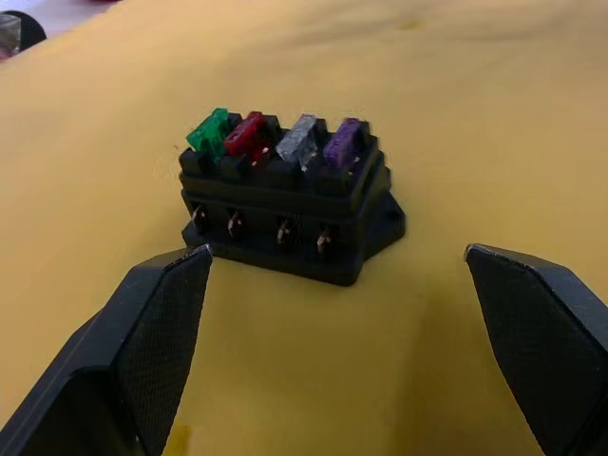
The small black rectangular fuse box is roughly 5.1 cm across.
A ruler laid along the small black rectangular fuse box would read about 7.7 cm.
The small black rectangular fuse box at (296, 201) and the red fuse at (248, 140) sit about 2.8 cm from each other.
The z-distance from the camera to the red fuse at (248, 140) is 12.5 cm.
